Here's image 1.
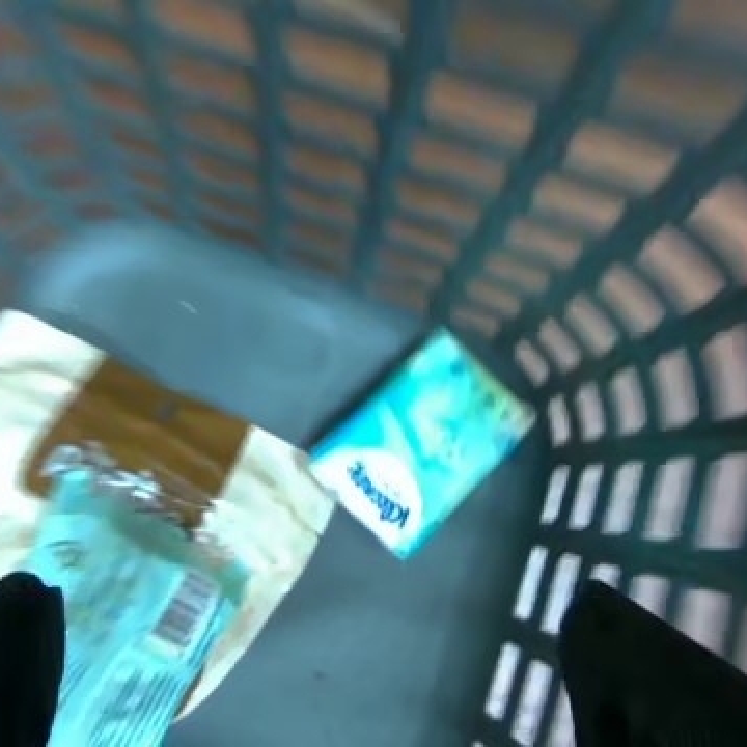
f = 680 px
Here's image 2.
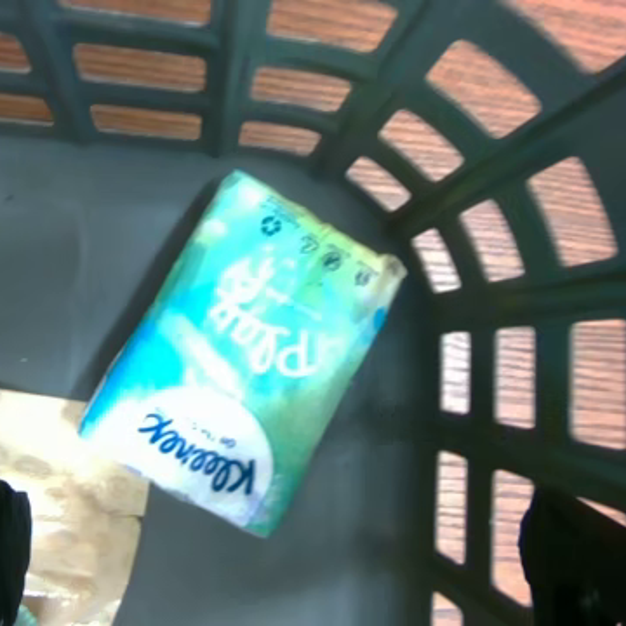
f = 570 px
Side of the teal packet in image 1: left.
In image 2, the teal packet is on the left.
